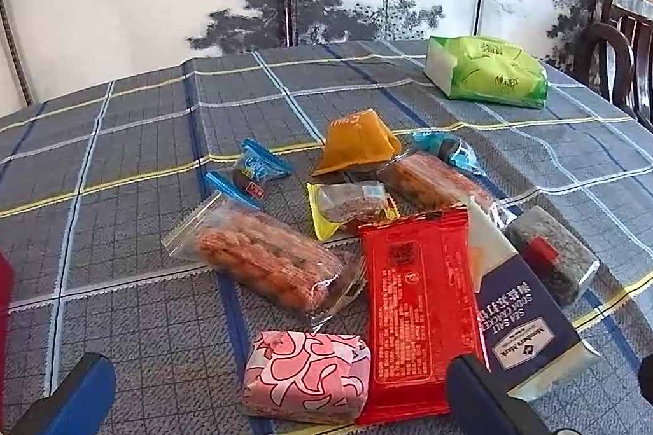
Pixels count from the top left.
Between the green bag at [472, 67] and the pink patterned block at [313, 378], the bigger one in real life is the green bag.
Left/right direction to push the green bag at [472, 67] to the pink patterned block at [313, 378]: left.
In distance from the camera, the pink patterned block at [313, 378] compared with the green bag at [472, 67] is closer.
In this shot, the vertical image direction of the green bag at [472, 67] with respect to the pink patterned block at [313, 378] is up.
